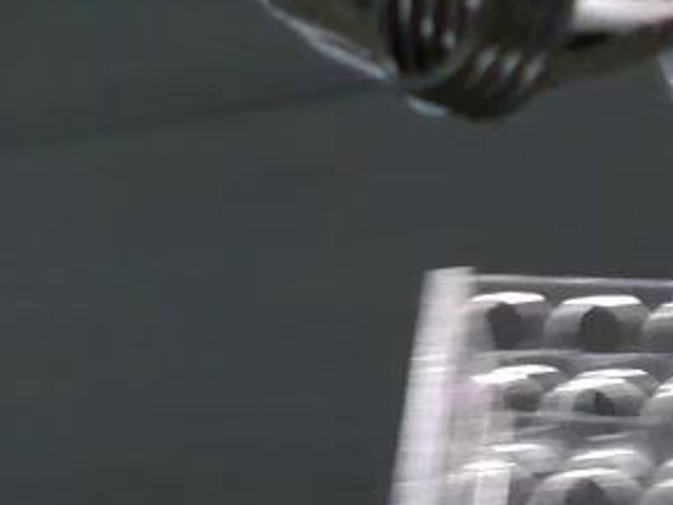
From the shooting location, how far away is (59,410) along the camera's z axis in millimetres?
451

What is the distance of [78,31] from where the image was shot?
1.834 ft

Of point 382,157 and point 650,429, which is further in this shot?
point 382,157

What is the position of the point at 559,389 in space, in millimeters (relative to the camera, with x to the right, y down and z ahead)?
(65, 40, 410)

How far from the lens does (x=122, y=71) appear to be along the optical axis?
53.9 centimetres

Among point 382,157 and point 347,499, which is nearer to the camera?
point 347,499

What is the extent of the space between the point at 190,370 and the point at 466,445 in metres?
0.110

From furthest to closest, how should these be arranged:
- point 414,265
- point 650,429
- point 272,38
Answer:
point 272,38, point 414,265, point 650,429

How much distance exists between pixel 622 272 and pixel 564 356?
0.037 metres

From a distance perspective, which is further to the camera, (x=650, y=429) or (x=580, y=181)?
(x=580, y=181)

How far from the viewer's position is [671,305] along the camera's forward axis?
0.420 meters

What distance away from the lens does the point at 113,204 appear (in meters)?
0.500

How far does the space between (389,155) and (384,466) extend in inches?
4.69

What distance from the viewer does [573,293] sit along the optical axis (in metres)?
0.430

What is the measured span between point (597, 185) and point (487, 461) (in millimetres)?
106

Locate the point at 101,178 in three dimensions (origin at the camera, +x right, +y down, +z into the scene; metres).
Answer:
(-0.083, -0.026, 0.508)

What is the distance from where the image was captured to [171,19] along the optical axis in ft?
1.807

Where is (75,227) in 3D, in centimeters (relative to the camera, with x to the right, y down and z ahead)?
(-9.0, -0.8, 49.7)

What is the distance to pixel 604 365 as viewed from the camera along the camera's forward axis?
1.353ft

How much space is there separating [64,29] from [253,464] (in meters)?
0.219

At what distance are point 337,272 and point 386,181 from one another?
39mm

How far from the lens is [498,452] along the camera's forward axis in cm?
40.4

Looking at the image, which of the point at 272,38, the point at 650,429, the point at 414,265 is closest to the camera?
the point at 650,429
